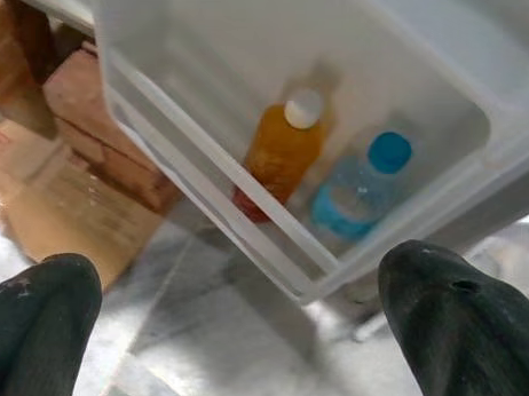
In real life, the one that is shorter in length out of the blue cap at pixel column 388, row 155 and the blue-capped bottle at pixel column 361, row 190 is the blue cap.
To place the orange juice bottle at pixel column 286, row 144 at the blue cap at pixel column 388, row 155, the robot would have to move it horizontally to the right in the image.
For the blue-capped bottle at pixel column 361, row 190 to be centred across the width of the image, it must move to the left.
